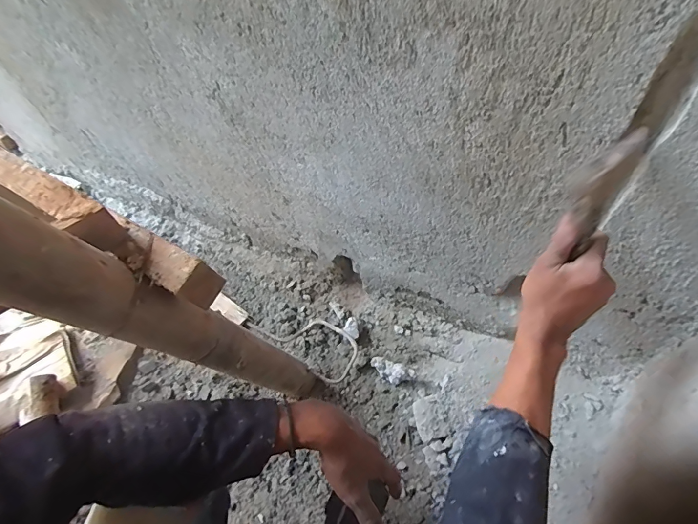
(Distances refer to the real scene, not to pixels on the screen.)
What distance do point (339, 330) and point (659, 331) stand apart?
0.53m

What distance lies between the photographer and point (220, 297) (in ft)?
3.03

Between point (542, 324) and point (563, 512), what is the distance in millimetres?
329

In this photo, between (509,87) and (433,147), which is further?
(433,147)

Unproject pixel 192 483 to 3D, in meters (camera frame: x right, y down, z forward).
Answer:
(-0.145, 0.204, 0.361)

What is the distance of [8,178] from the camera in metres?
0.44

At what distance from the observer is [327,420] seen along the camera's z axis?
0.40 metres

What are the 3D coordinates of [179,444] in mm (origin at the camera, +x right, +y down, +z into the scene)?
(-153, 165, 354)

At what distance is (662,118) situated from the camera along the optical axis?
0.35m

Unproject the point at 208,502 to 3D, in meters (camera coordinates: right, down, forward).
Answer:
(-0.143, 0.244, 0.397)

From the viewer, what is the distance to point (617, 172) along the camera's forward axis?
0.34 metres

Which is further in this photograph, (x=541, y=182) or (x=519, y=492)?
(x=541, y=182)

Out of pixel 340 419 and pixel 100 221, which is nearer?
pixel 100 221

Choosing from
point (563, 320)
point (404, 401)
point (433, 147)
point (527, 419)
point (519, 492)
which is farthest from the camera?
point (404, 401)

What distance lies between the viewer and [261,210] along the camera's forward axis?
80.6cm

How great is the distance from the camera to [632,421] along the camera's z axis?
53.8cm

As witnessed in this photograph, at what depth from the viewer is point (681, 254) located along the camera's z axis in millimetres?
419

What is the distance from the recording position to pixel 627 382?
1.969 feet

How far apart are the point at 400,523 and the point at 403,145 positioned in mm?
588

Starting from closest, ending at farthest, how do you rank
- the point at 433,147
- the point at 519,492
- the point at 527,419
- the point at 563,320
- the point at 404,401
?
the point at 519,492, the point at 527,419, the point at 563,320, the point at 433,147, the point at 404,401

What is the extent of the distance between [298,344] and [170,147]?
1.618 ft

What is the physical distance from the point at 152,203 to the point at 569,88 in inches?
39.17

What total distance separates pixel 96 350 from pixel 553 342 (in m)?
0.92
